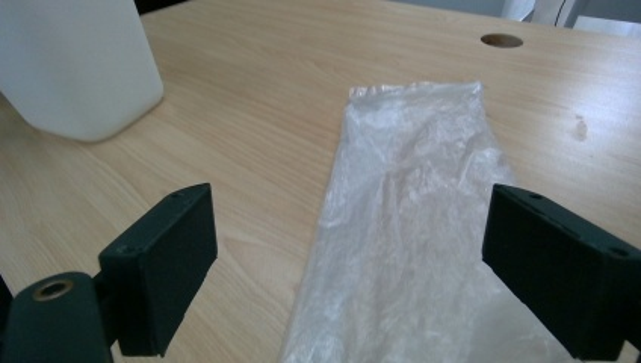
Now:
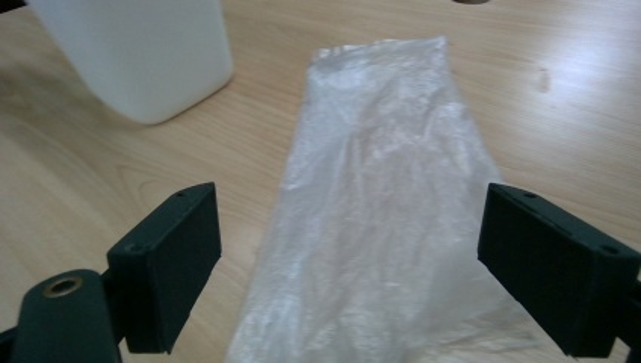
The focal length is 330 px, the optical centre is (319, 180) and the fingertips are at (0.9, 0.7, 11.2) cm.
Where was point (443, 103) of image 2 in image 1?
[480, 148]
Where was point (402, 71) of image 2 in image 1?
[439, 115]
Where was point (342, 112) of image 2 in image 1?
[378, 151]
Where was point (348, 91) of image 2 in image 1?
[384, 130]
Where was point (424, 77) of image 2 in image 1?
[460, 122]
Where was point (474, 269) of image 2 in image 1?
[519, 325]
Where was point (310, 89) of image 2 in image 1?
[348, 127]
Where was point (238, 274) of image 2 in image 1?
[275, 308]
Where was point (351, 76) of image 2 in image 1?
[388, 116]
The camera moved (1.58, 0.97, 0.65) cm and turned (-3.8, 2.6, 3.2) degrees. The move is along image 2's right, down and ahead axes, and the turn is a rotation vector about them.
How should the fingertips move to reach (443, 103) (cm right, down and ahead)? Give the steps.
Same point in image 1: (480, 148)
Lens distortion: small
Corrected for the turn = (480, 148) rotated by (3.8, -2.6, -3.2) degrees = (461, 118)
Shift in x = 461 − 443 = 18 px
Pixels from centre = 461 − 319 = 142 px
Depth = (focal length × move right − pixels from centre × move ahead) / shift = (330 × 1.58 − 142 × 0.65) / 18 = (521.4 − 92.3) / 18 = 429.1 / 18 = 23.8 cm
Right of the camera = (x − centre x) × depth / focal length = (443 − 319) × 23.8 / 330 = 8.9 cm
Down from the camera = (y − centre y) × depth / focal length = (103 − 180) × 23.8 / 330 = -5.6 cm
From the fingertips = (right, down, depth) − fingertips = (8.9, -5.6, 23.8) − (0.9, 0.7, 11.2) = (8.0, -6.3, 12.6) cm
Would the fingertips close on that exact spot? no
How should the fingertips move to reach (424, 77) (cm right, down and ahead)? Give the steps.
Same point in image 1: (460, 122)
Lens distortion: small
Corrected for the turn = (460, 122) rotated by (3.8, -2.6, -3.2) degrees = (441, 93)
Shift in x = 441 − 424 = 17 px
Pixels from centre = 441 − 319 = 122 px
Depth = (focal length × move right − pixels from centre × move ahead) / shift = (330 × 1.58 − 122 × 0.65) / 17 = (521.4 − 79.3) / 17 = 442.1 / 17 = 26.0 cm
Right of the camera = (x − centre x) × depth / focal length = (424 − 319) × 26.0 / 330 = 8.3 cm
Down from the camera = (y − centre y) × depth / focal length = (77 − 180) × 26.0 / 330 = -8.1 cm
From the fingertips = (right, down, depth) − fingertips = (8.3, -8.1, 26.0) − (0.9, 0.7, 11.2) = (7.4, -8.8, 14.8) cm
Would the fingertips close on that exact spot? no
